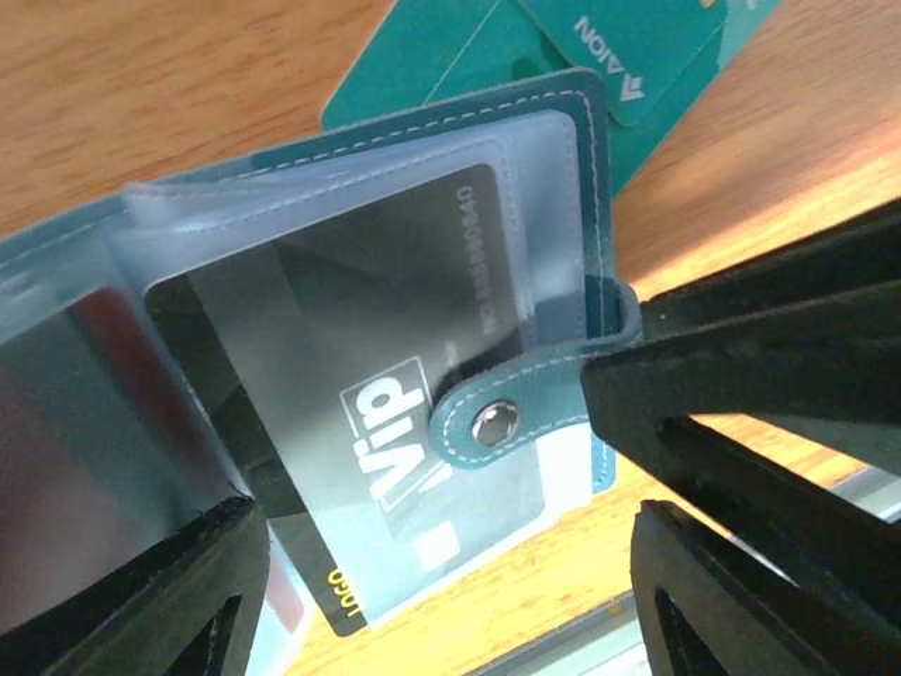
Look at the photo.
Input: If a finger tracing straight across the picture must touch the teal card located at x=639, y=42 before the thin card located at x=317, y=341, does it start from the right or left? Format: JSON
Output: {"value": "right"}
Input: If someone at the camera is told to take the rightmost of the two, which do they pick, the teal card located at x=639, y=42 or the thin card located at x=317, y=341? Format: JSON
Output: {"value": "the teal card"}
